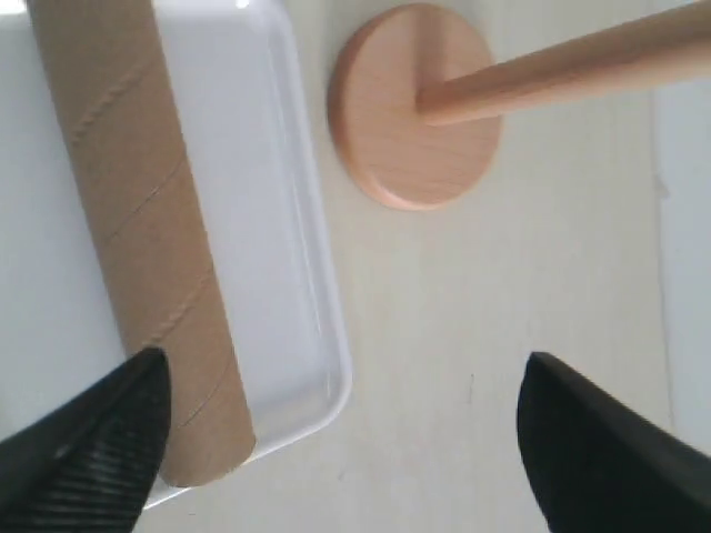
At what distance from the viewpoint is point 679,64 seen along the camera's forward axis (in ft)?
0.62

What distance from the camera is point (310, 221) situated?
334 millimetres

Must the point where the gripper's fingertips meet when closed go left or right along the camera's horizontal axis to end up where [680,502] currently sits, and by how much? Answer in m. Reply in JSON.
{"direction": "right", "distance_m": 0.041}

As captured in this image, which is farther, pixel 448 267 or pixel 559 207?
pixel 559 207

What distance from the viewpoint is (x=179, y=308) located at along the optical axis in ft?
0.82

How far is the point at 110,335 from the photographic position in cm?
28.6

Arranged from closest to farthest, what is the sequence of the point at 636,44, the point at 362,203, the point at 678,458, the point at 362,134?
the point at 678,458 < the point at 636,44 < the point at 362,134 < the point at 362,203

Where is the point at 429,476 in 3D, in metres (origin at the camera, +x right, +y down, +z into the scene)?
(0.054, 0.167, 0.396)

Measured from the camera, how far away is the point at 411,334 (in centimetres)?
38.2

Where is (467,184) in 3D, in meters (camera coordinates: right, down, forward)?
(0.076, -0.040, 0.369)

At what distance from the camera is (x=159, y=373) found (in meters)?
0.11

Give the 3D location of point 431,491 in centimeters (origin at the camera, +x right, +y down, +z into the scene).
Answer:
(5.6, 17.8, 39.7)

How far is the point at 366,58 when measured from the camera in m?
0.32

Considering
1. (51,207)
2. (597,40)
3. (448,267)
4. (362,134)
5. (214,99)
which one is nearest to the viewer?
(597,40)

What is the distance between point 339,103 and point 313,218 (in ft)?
0.23

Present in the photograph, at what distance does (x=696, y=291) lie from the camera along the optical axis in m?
0.49

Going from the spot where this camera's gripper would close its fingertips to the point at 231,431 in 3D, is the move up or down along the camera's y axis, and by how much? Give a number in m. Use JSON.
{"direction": "down", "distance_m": 0.060}

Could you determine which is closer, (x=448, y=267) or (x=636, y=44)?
(x=636, y=44)

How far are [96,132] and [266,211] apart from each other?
0.368 ft

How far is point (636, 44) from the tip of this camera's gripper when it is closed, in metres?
0.17

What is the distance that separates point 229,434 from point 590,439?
0.21 meters

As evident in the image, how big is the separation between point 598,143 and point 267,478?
0.37 metres

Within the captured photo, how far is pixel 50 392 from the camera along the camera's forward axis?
10.79 inches

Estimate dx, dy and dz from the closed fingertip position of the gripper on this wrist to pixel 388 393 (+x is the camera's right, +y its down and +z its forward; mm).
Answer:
(24, 70, 255)

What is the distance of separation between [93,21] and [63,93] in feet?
0.10

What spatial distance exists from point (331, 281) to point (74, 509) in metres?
0.26

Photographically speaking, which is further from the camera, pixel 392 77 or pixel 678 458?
pixel 392 77
